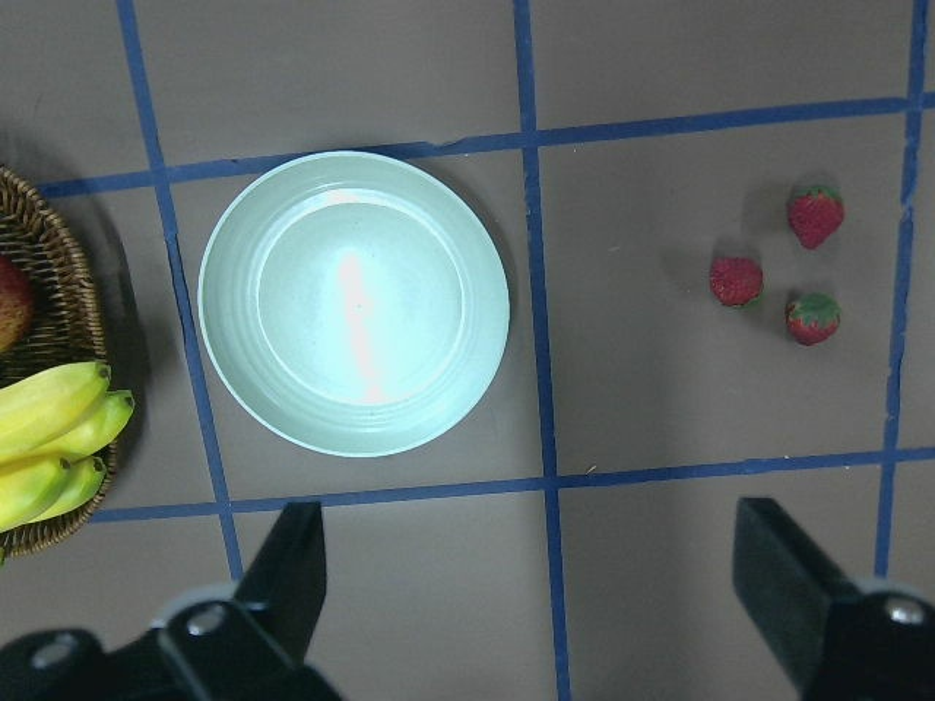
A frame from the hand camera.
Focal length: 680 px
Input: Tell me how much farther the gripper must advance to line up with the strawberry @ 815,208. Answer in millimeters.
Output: 276 mm.
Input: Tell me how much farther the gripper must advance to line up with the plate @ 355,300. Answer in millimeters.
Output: 295 mm.
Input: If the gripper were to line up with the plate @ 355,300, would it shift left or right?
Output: Left.
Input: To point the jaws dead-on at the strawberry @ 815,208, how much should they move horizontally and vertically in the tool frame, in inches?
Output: 7.3 in right, then 2.7 in up.
